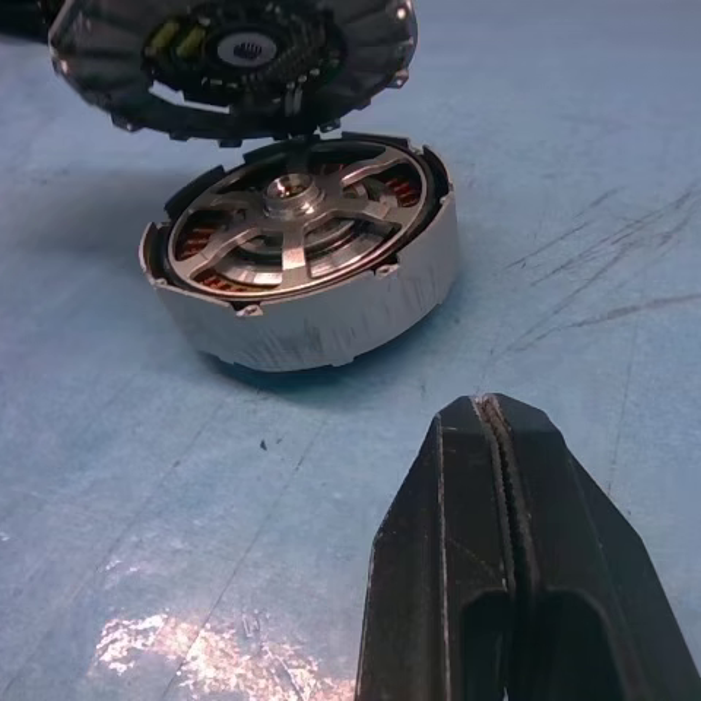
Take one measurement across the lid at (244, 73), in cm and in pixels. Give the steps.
True size ≈ 9.4 cm
Endpoints: (60, 73), (406, 73)
Apparent size = 406 - 60 = 346 px
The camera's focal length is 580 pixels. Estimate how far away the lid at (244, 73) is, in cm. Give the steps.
Depth = focal length × true size / apparent size = 580 × 9.4 / 346 = 15.8 cm
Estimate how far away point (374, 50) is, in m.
0.163
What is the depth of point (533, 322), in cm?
17.6
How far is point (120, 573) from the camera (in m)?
0.135
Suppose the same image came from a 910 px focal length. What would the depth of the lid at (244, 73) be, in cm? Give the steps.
Depth = focal length × true size / apparent size = 910 × 9.4 / 346 = 24.7 cm
